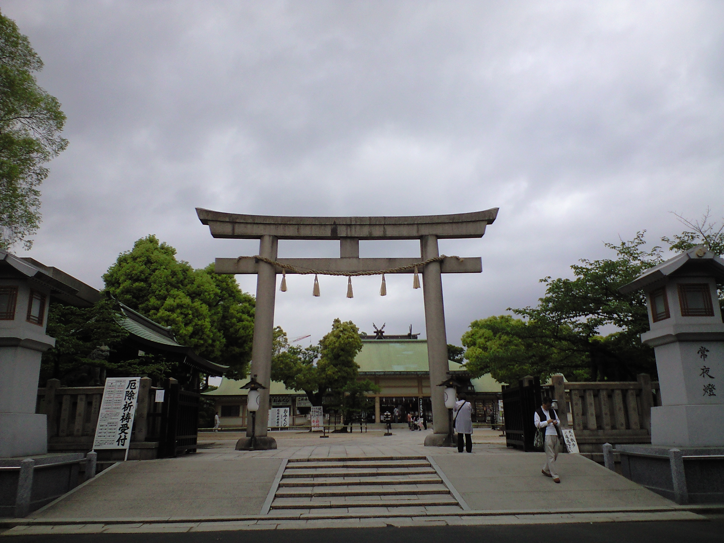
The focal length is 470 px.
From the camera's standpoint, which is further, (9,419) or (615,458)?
(615,458)

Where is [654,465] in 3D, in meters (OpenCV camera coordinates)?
(4.61, 3.07, 7.47)

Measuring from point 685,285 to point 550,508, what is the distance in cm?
417

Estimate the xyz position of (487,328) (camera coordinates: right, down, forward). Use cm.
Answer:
(373, 168, 1404)

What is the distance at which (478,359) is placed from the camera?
14430mm

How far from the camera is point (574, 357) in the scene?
13.4 m

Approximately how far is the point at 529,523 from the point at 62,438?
8.69 meters

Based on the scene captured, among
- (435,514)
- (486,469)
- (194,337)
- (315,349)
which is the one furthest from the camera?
(315,349)

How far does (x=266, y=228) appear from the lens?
13.9 m

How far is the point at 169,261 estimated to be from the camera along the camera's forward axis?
2502 cm

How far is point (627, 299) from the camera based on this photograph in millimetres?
12000

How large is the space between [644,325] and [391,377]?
877 inches

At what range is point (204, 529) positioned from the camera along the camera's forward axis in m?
6.17

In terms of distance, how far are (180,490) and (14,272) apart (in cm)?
438

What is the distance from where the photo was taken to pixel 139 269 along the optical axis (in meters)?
23.7

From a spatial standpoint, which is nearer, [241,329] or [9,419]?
[9,419]

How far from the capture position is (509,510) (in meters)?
6.75

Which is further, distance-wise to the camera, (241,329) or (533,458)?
(241,329)

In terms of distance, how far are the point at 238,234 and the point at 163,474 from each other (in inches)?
280

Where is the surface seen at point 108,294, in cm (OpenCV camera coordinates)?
(-682, 62, 1272)

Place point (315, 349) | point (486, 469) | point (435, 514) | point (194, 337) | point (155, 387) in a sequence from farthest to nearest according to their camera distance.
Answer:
point (315, 349) → point (194, 337) → point (155, 387) → point (486, 469) → point (435, 514)

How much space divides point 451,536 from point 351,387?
20.0 meters

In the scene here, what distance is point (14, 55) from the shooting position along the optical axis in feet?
46.8
